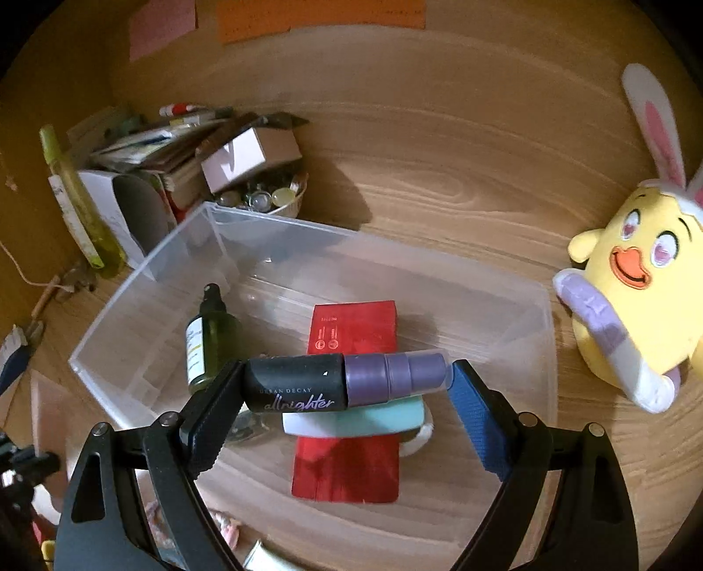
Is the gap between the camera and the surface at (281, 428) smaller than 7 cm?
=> No
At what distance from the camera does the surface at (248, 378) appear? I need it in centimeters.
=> 10.1
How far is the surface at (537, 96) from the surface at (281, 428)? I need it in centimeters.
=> 31.9
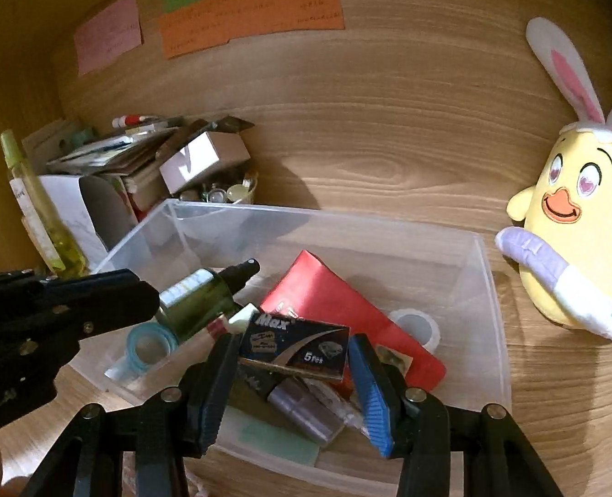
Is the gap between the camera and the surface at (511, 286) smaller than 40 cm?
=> Yes
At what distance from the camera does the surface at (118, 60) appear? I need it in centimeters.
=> 25.1
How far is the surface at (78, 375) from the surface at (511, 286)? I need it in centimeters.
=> 41.4
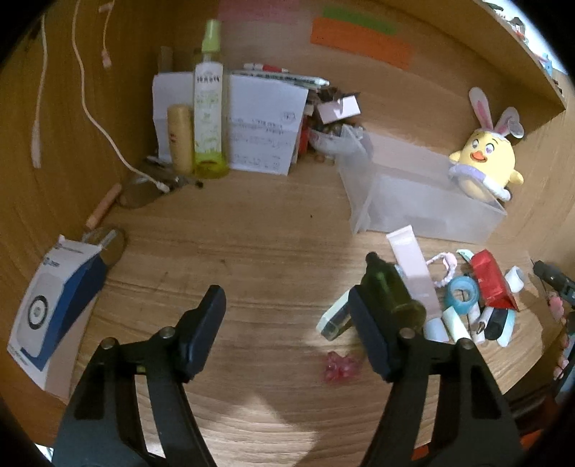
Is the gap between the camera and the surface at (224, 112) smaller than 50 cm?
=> Yes
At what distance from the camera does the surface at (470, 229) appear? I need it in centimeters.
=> 23.7
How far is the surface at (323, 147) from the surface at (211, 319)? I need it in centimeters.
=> 33.5
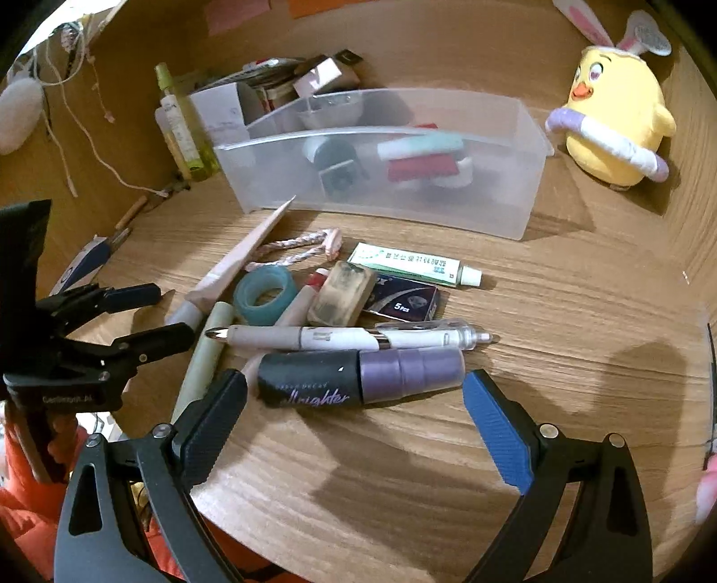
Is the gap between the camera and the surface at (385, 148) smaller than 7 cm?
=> No
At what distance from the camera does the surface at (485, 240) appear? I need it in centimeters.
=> 17.4
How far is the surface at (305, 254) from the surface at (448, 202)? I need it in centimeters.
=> 10.1
